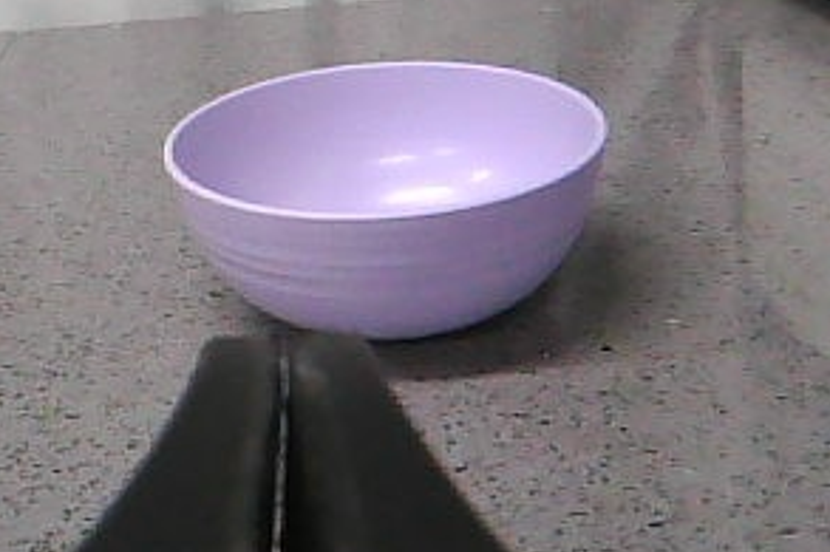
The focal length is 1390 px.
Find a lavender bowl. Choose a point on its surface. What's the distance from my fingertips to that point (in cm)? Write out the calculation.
Where the fingertips would meet: pixel (291, 435), depth ≈ 12.0 cm
Lavender bowl: pixel (423, 230), depth ≈ 36.5 cm
Ahead = object depth - fingertip depth = 36.5 - 12.0 = 24.5 cm
Right of the fingertips ≈ 3.5 cm
Down from the fingertips ≈ 0.8 cm
Total distance = √(ahead² + right² + down²) = √(24.5² + 3.5² + 0.8²) = 24.8 cm
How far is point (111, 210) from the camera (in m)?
0.531
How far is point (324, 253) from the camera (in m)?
0.374
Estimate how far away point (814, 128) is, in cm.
55.1
